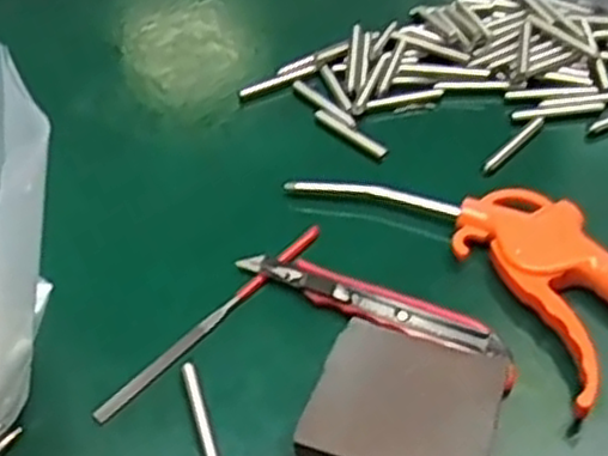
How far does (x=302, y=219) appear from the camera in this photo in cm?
49.7

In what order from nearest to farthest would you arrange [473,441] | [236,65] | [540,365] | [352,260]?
[473,441], [540,365], [352,260], [236,65]

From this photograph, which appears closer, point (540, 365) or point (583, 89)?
point (540, 365)

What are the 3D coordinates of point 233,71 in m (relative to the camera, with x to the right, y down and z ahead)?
(-0.050, -0.112, 0.605)

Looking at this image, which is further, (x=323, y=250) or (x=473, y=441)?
(x=323, y=250)

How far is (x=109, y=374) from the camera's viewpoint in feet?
1.38

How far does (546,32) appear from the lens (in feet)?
1.93

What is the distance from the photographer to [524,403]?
1.370 ft

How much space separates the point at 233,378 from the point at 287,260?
77 mm

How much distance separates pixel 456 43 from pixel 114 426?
1.125ft

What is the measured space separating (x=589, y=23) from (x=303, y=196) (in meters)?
0.24

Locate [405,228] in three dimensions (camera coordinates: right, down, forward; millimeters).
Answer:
(58, 0, 492)

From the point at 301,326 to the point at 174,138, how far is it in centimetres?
17.3

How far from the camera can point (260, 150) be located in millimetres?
535

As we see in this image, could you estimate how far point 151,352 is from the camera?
43.2cm

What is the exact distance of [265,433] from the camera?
398mm

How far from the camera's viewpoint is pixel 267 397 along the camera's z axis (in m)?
0.41

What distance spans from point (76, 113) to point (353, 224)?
215 millimetres

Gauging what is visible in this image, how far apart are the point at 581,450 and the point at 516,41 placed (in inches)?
11.43

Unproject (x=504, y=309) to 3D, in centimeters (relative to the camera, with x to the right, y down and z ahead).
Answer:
(10.5, 4.3, 45.3)

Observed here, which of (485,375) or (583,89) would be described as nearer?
(485,375)

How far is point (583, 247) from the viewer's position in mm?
449

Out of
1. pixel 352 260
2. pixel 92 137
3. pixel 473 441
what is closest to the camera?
pixel 473 441
